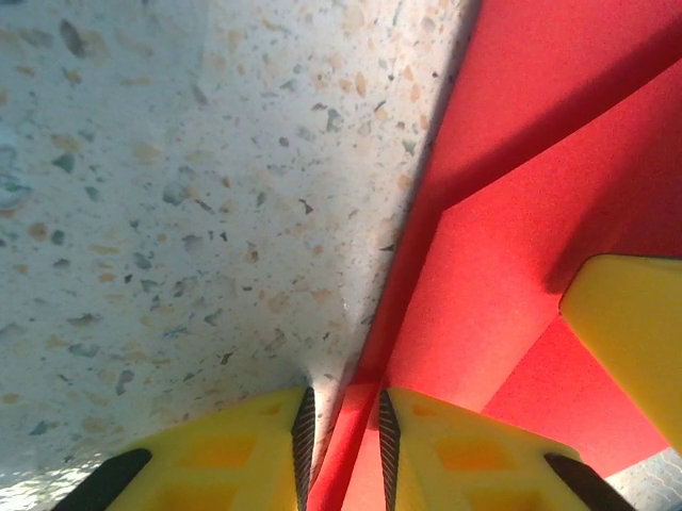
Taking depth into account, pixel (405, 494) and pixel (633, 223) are 83 mm apart.
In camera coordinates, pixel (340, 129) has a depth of 70 mm.
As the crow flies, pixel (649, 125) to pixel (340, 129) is 67 mm.
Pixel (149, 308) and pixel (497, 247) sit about 68 mm from each other.
